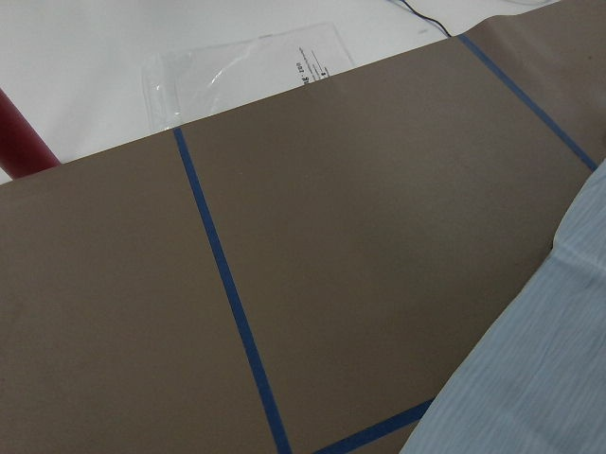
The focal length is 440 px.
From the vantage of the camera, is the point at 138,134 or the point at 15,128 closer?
the point at 15,128

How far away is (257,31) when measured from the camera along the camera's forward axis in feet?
2.626

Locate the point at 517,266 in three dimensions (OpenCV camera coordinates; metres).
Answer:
(0.201, 0.034, 0.413)

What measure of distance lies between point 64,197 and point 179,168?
0.129m

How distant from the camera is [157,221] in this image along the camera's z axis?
0.464 metres

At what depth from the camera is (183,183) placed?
1.605ft

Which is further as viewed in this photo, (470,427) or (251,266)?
(251,266)

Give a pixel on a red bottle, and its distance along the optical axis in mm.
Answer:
(19, 142), 566 mm

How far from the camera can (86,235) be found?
1.509 ft

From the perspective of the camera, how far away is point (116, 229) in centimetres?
46.2

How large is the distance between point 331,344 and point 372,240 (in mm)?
113

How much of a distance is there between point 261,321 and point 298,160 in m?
0.191

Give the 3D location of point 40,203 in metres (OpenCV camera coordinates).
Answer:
(-0.291, -0.029, 0.486)

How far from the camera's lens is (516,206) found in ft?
1.468

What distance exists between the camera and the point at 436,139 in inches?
19.74

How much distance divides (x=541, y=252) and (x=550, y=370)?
0.372ft

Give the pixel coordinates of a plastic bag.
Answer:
(247, 66)

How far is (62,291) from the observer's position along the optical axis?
42.7cm
